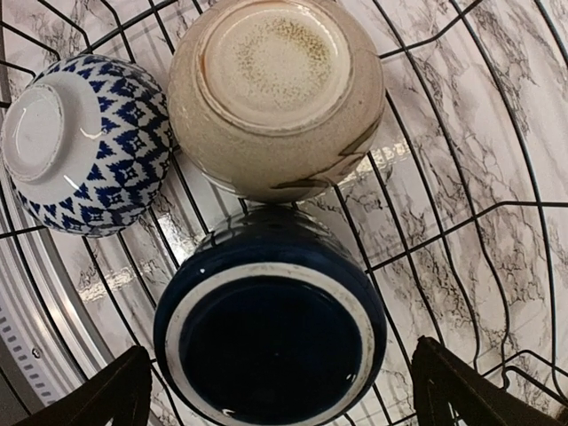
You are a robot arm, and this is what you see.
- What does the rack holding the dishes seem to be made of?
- Dark metal wire
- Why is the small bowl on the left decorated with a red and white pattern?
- The pattern on that small bowl is actually blue and white, not red and white.
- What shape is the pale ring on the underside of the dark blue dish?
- The pale ring is round.
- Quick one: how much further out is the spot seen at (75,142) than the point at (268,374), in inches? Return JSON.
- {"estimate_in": 0.9}
